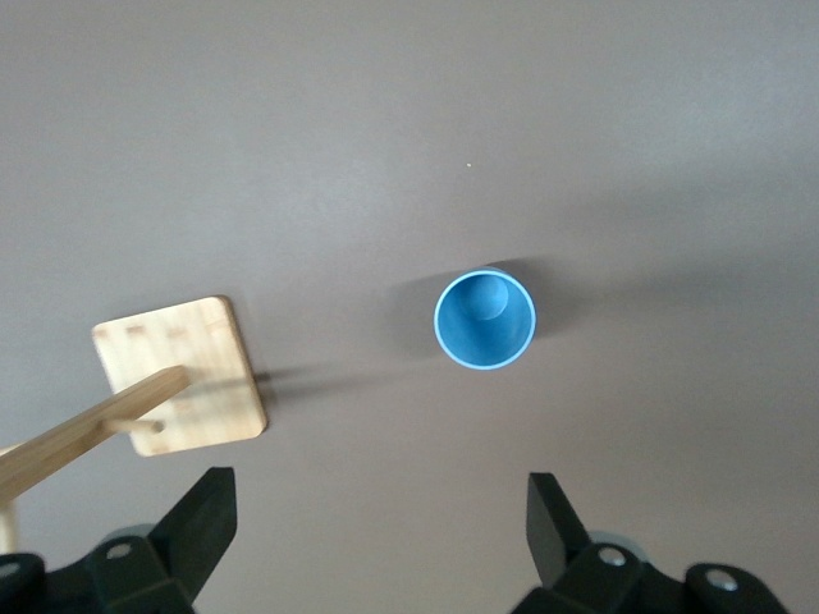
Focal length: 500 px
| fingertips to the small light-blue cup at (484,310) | 34.2 cm |
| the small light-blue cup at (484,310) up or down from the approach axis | up |
